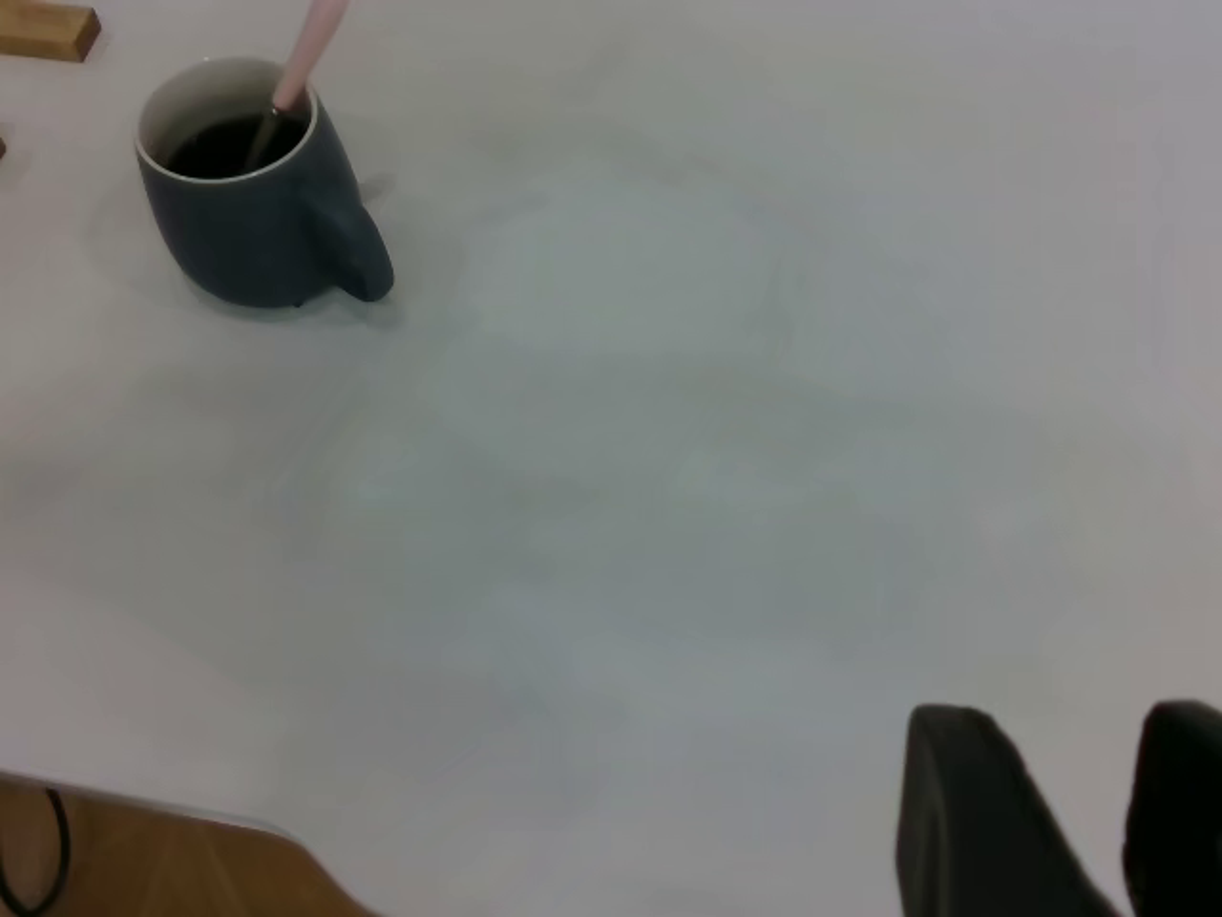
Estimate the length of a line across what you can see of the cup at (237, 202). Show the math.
Physical size ≈ 9.0 cm
Opposite edges: (163, 235), (346, 156)
Size in pixels = sqrt((346 - 163)^2 + (235 - 156)^2) = 199 px
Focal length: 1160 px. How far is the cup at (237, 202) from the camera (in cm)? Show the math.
Depth = focal length * physical size / size in pixels = 1160 * 9.0 / 199 = 52.5 cm
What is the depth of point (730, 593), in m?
0.510
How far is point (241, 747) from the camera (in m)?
0.472
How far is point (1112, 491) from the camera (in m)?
0.540
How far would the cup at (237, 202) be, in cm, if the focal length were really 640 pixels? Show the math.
Depth = focal length * physical size / size in pixels = 640 * 9.0 / 199 = 28.9 cm
